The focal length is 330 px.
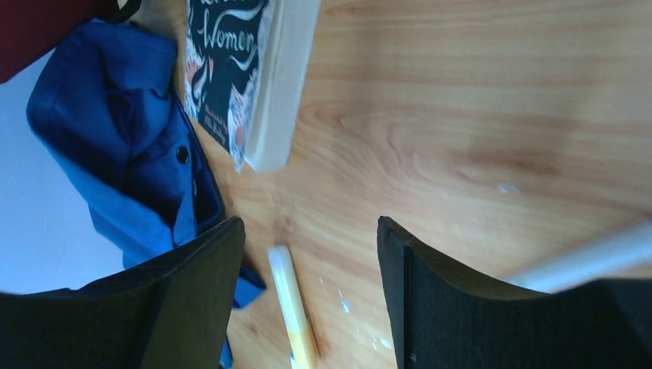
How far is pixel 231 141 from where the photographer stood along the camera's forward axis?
0.26m

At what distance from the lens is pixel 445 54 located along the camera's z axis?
16.9 cm

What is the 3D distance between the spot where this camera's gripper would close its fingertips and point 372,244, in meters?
0.10

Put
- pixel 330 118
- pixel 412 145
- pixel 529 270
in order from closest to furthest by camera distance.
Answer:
pixel 529 270 → pixel 412 145 → pixel 330 118

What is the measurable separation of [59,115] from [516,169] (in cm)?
39.6

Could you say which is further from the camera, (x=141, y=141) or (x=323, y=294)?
(x=141, y=141)

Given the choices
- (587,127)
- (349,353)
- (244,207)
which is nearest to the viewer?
(587,127)

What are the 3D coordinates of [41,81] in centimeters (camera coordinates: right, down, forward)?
(-27.3, -9.8, 31.7)

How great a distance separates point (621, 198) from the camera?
0.14 m

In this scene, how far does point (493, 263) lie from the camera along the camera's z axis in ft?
0.59

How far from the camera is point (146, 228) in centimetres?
36.8

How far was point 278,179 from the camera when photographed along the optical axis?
0.29 metres

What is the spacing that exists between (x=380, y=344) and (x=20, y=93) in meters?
0.59

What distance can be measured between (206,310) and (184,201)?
27.2 cm

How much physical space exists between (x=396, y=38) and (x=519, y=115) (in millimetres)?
78

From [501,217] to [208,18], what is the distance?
0.25m

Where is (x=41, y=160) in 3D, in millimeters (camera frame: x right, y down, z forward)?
(-443, -35, 515)

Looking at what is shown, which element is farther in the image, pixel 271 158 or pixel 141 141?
pixel 141 141

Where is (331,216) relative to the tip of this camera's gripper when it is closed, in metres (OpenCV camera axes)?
(0.013, 0.006, 0.105)

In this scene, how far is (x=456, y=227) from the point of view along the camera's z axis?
18.8 cm

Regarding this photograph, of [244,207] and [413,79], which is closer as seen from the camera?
[413,79]

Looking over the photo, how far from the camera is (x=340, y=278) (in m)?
0.26

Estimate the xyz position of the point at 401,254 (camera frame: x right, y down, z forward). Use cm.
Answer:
(2.4, 2.2, 10.2)

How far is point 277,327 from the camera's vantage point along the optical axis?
13.78 inches

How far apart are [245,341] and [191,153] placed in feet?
0.79

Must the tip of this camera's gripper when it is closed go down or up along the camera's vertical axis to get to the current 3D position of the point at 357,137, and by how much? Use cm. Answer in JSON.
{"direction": "up", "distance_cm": 5.0}

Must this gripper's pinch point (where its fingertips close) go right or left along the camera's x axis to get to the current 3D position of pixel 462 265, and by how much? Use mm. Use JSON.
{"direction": "right", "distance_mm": 44}
